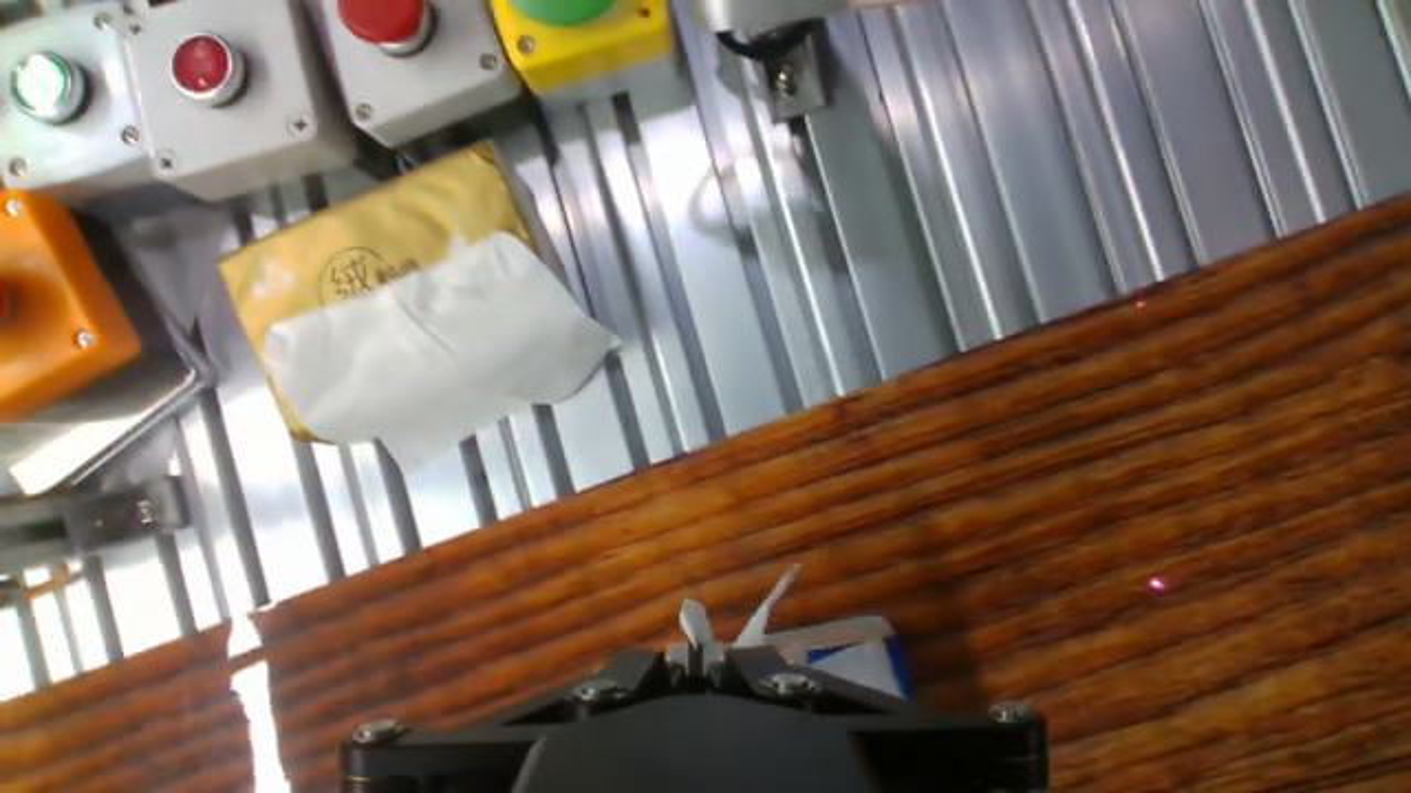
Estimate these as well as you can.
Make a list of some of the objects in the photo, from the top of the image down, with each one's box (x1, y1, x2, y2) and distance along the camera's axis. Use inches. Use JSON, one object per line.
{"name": "metal bracket", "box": [752, 33, 829, 123], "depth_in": 18.8}
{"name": "orange box", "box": [0, 189, 141, 423], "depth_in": 16.6}
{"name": "white tissue", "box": [262, 233, 617, 471], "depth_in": 17.1}
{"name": "metal bracket", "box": [0, 478, 190, 573], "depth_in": 17.4}

